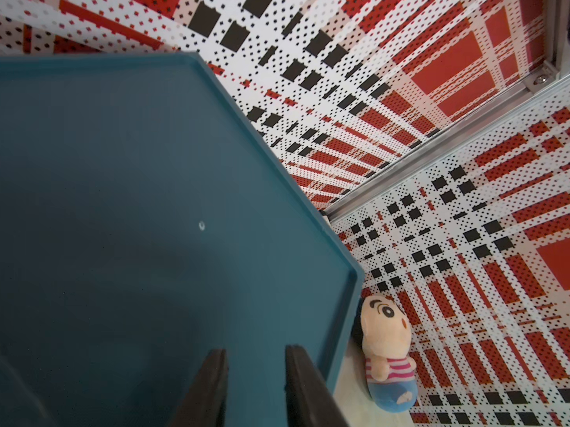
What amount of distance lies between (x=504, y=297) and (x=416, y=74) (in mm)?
406

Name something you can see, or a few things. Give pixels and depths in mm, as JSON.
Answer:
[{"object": "teal cabinet", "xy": [80, 184], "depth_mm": 100}, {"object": "plush doll", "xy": [386, 354], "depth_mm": 468}]

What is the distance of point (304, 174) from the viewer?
520 millimetres

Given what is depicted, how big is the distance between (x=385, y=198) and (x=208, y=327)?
597 millimetres

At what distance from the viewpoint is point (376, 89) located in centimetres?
36.9

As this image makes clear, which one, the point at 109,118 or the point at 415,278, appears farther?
the point at 415,278

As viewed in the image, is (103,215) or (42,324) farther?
(103,215)

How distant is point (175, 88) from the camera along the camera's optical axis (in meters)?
0.170

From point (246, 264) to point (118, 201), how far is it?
72 mm

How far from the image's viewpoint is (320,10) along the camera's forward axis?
236 millimetres

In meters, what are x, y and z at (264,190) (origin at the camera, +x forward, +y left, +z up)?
(0.184, 0.016, 0.015)

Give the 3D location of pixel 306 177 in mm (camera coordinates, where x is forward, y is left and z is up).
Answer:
(535, -40, 67)

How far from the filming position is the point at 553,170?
481 mm

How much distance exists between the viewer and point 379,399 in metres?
0.466

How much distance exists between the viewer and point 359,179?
2.038ft

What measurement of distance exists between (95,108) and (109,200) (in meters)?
0.050

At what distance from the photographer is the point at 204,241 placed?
0.439 feet

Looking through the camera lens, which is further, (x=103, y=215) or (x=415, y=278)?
(x=415, y=278)
